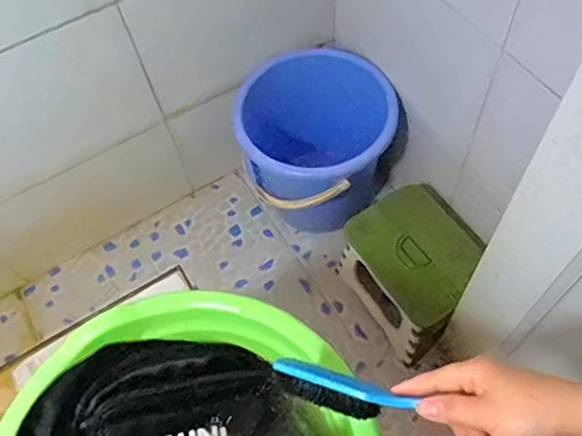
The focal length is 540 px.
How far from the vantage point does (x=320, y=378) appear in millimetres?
463

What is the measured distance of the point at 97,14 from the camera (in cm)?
90.4

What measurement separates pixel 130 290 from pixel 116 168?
0.914 ft

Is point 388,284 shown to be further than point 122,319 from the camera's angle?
Yes

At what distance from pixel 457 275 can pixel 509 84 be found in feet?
1.162

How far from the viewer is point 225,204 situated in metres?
1.332

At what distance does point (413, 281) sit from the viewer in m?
0.998

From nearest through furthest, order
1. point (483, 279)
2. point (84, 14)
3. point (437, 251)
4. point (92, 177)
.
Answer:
point (483, 279) → point (84, 14) → point (437, 251) → point (92, 177)

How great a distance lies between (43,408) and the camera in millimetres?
553

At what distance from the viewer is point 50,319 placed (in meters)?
1.203

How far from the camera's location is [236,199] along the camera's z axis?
4.342 feet

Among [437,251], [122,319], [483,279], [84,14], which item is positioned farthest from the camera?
[437,251]

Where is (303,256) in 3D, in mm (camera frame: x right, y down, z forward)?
(29, 88, 1241)

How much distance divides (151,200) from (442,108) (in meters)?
0.689

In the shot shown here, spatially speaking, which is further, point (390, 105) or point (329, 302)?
point (329, 302)

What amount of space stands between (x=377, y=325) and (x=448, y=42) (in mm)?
583

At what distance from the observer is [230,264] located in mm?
1247

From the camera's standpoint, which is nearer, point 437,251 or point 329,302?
point 437,251

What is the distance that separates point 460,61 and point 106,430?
2.367ft

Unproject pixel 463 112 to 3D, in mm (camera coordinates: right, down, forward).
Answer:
(294, -180, 926)

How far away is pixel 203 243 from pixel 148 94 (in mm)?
399

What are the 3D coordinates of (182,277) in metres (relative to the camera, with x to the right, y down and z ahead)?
(-0.249, 0.137, 1.241)

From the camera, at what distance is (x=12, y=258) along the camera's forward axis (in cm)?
116.9
